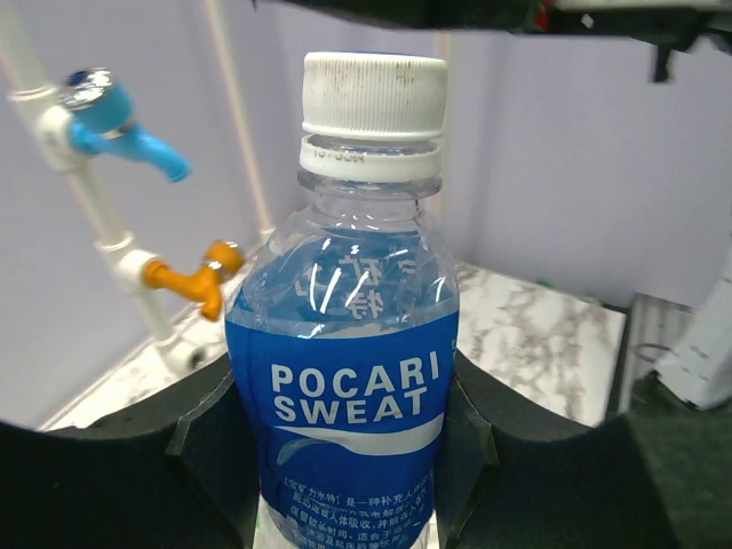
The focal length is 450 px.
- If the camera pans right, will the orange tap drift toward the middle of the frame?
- No.
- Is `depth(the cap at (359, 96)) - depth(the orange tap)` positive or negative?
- Negative.
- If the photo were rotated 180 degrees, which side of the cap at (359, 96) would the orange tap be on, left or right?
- Right.
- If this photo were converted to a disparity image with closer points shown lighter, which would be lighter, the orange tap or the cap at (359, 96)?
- The cap.
